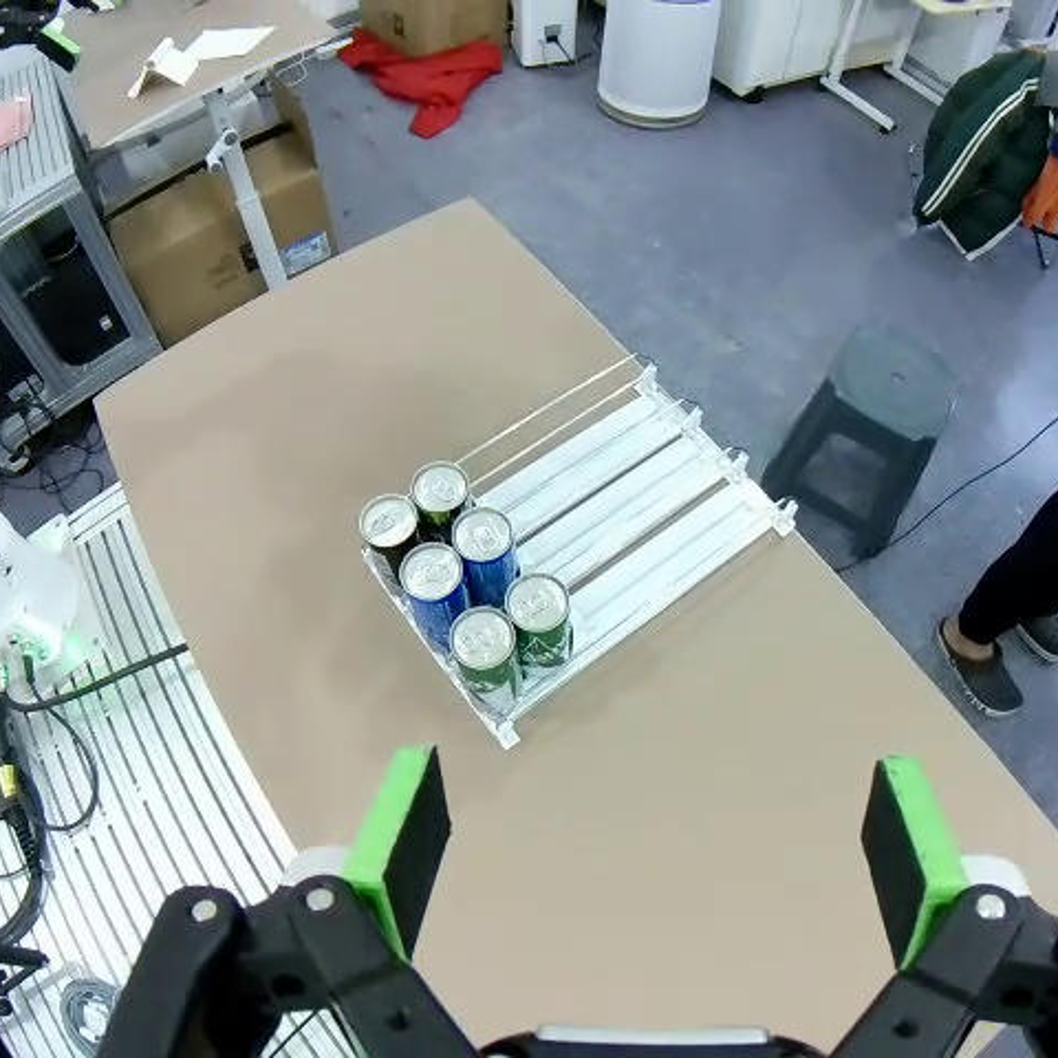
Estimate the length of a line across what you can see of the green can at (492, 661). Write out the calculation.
Real span ~ 4.5 cm
Edge pixels: (459, 668), (515, 658)
Apparent span = sqrt((515 - 459)**2 + (668 - 658)**2) = 57 px
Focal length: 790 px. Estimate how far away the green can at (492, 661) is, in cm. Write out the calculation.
Distance from the camera = focal length * real span / apparent span = 790 * 4.5 / 57 = 62.4 cm
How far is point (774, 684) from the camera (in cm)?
75.7
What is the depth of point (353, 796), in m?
0.68
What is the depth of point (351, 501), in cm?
81.0
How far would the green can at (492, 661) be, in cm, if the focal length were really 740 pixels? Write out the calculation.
Distance from the camera = focal length * real span / apparent span = 740 * 4.5 / 57 = 58.4 cm
